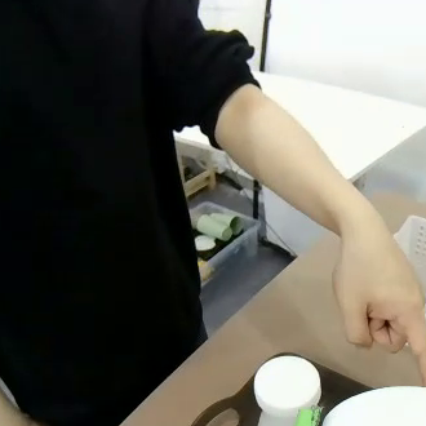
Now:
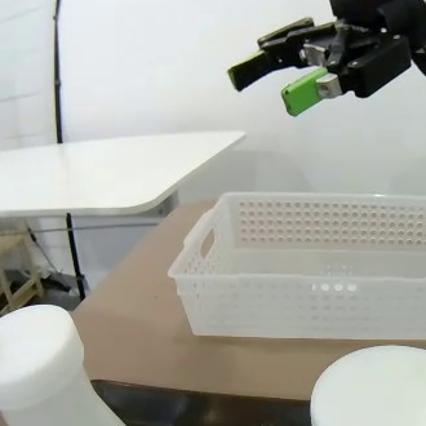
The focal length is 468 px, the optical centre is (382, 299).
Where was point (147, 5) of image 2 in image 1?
out of view
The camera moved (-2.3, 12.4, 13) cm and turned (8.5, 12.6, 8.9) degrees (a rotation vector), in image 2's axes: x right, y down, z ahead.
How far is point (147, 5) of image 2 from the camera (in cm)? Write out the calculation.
In image 1: out of view, so can't triangulate
Depth by eye ≈ 110.2 cm
